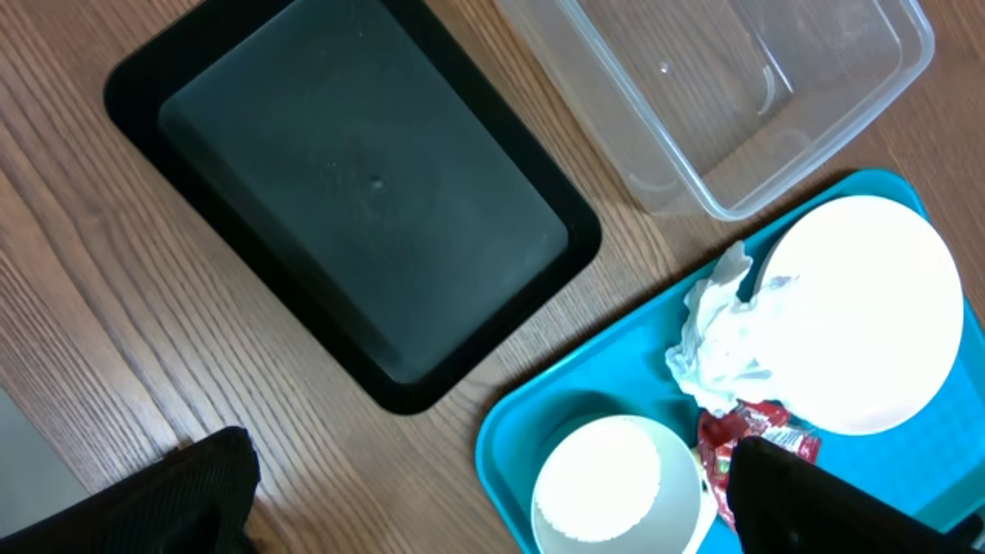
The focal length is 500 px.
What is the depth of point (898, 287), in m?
0.404
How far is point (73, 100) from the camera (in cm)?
31.3
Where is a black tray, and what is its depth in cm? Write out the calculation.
Pixel: (313, 236)
Endpoints: (246, 261), (469, 59)
Size in the image = √((469 - 246)² + (261 - 59)²) = 301 px
Physical size ≈ 20.5 cm
Distance from the camera = focal length · physical size / size in the image = 500 · 20.5 / 301 = 34.1 cm
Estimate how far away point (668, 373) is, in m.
0.383
